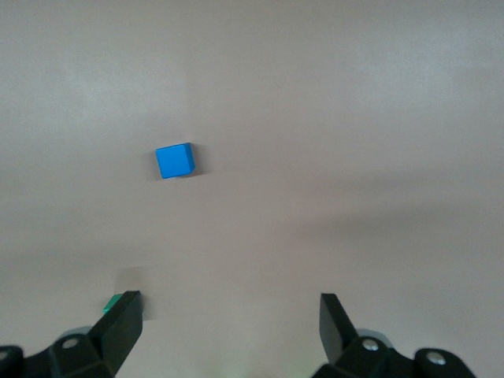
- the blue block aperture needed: 56 mm.
